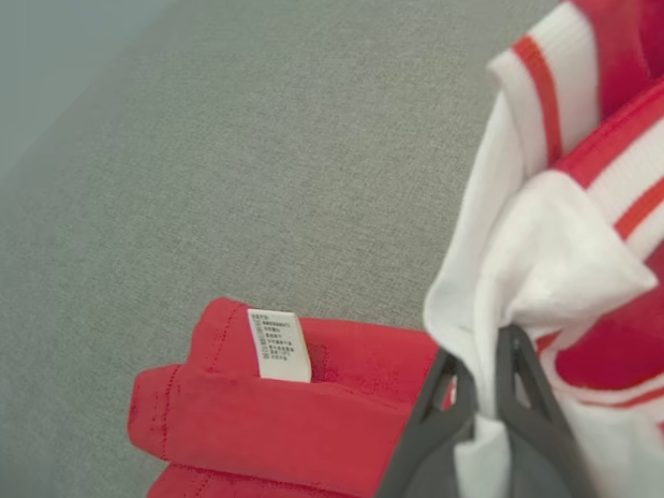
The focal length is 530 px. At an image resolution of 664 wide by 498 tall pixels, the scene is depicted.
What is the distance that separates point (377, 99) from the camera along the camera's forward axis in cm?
34.5

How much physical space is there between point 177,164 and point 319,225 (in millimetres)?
150

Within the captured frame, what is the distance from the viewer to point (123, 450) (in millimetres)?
310

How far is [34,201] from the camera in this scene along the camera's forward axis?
19.55 inches

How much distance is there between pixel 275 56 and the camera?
0.44 m

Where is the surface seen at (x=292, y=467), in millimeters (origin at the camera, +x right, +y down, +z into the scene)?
(-16, 89, 219)

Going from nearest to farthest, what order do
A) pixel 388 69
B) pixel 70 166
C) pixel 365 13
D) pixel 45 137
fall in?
pixel 388 69
pixel 365 13
pixel 70 166
pixel 45 137

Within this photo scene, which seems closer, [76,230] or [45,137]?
[76,230]

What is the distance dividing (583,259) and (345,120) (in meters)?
0.27

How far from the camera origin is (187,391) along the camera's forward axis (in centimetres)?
25.3

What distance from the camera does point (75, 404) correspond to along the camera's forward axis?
13.71 inches

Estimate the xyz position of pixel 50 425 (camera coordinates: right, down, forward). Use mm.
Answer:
(-166, 107, 356)

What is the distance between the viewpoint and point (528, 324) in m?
0.10

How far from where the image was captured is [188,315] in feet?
1.07

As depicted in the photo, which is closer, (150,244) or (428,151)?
(428,151)

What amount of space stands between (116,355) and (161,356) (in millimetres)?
37

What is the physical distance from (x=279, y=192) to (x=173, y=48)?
266 millimetres

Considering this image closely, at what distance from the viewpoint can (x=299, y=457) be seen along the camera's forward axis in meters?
0.22

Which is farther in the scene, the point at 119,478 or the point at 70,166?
the point at 70,166

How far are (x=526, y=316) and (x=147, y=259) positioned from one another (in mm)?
313

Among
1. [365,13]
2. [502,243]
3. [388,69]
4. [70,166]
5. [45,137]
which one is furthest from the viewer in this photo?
[45,137]

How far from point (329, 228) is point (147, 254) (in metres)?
0.13

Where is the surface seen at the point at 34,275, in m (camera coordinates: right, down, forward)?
(-0.207, 0.021, 0.436)
